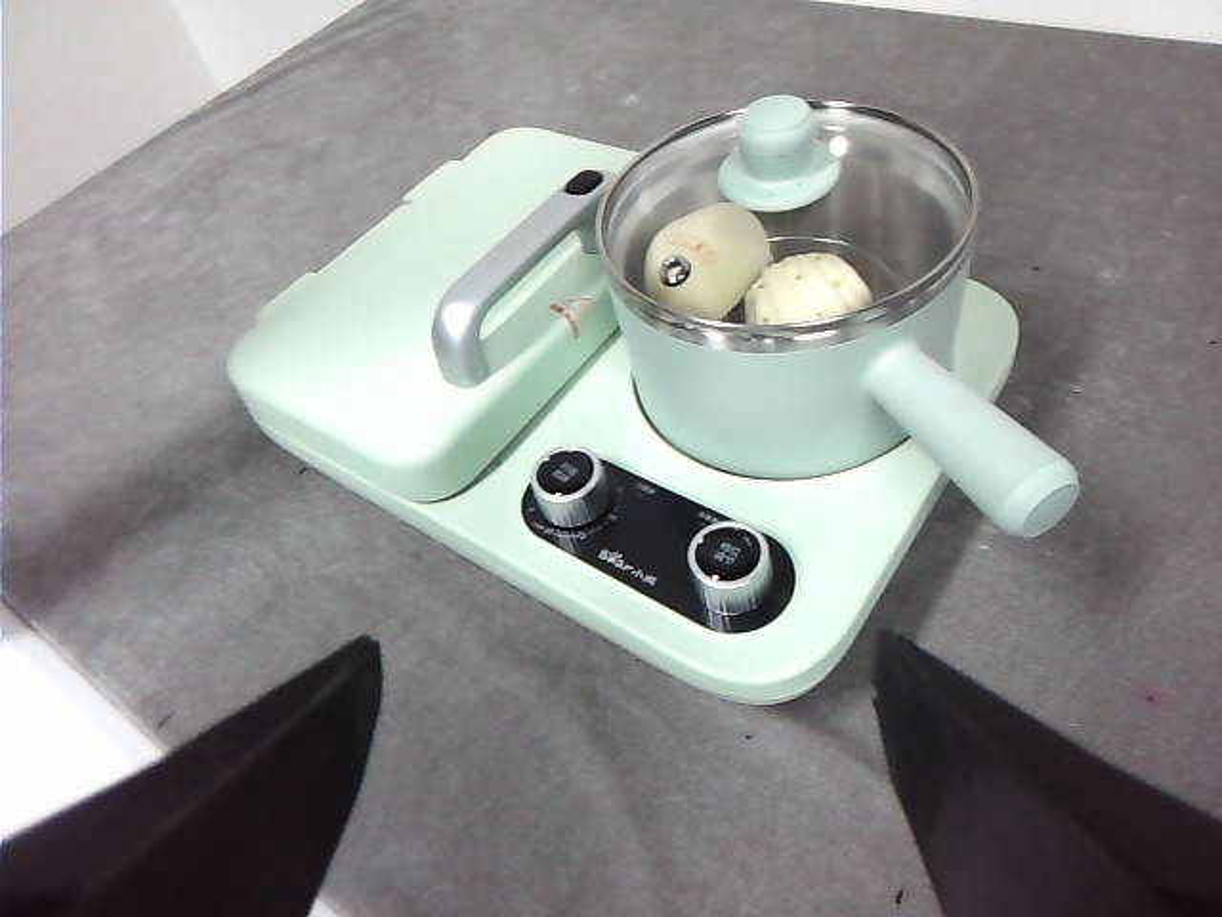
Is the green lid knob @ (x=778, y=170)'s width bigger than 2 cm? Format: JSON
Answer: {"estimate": true}
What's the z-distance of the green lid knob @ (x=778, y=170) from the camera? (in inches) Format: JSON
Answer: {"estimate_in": 13.1}
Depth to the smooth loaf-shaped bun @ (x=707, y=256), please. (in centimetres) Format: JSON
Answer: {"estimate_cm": 37.2}
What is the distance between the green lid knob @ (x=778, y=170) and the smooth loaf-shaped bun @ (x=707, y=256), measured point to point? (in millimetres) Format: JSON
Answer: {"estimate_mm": 51}
